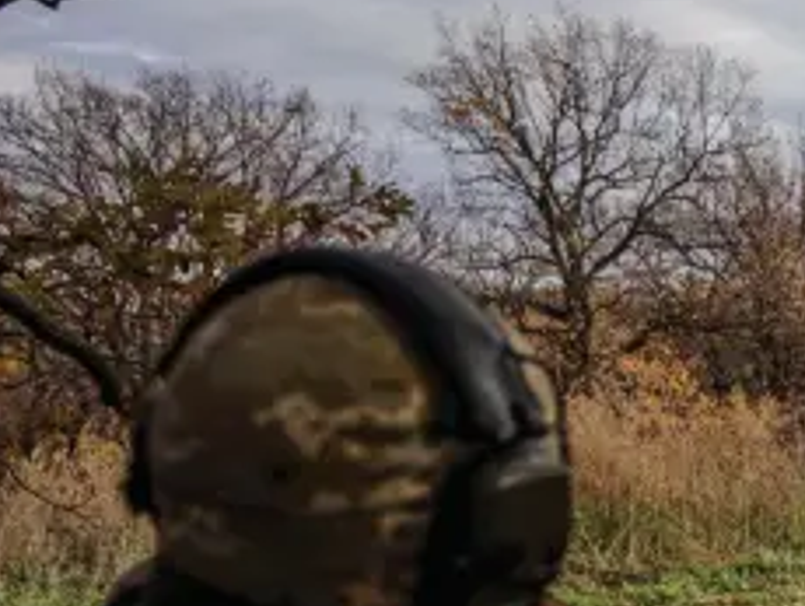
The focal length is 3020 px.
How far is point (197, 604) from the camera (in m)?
1.61
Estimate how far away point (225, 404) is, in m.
1.59
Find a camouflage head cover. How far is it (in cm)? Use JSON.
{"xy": [302, 453], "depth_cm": 157.9}
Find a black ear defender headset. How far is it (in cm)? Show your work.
Position in the image: (474, 411)
Endpoints: (285, 253), (551, 583)
Span in the image = √((551 - 285)² + (583 - 253)²) = 424 px
Physical span ≈ 22.7 cm
Distance from the camera = focal length × physical span / span in the image = 3020 × 22.7 / 424 = 161.7 cm
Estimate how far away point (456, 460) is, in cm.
161.0
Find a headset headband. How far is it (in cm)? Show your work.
Position in the image: (425, 331)
Endpoints: (257, 260), (540, 408)
Span in the image = √((540 - 257)² + (408 - 260)²) = 319 px
Physical span ≈ 17.0 cm
Distance from the camera = focal length × physical span / span in the image = 3020 × 17.0 / 319 = 160.9 cm
